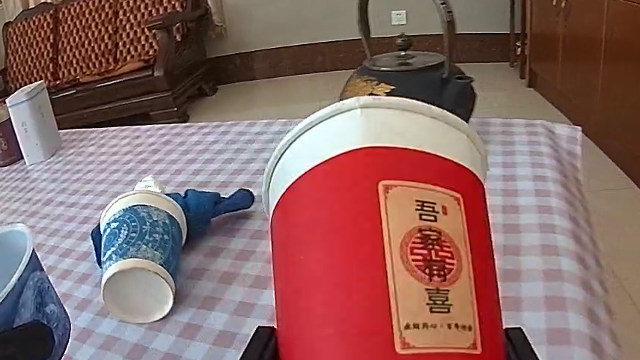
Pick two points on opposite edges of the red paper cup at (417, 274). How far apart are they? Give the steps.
Physical span ≈ 5.0 cm
Edge pixels: (275, 289), (495, 267)
Span in pixels = √((495 - 275)² + (289 - 267)²) = 221 px
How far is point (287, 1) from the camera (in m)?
2.43
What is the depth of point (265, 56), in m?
2.60
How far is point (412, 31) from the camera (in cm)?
255.9
